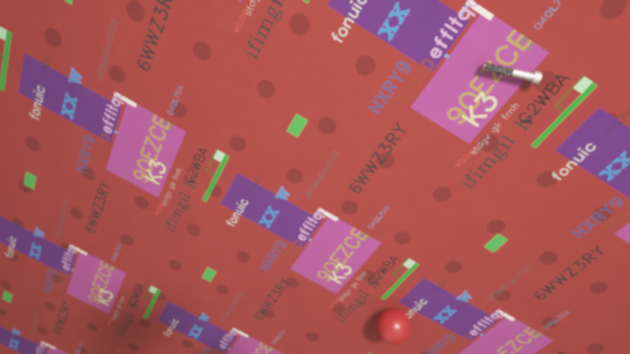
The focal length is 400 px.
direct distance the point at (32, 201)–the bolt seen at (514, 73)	38.7 cm.
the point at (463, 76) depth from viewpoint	24.4 cm.
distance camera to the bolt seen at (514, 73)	23.3 cm.
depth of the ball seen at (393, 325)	32.1 cm.
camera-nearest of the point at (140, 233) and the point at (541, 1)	The point at (541, 1).
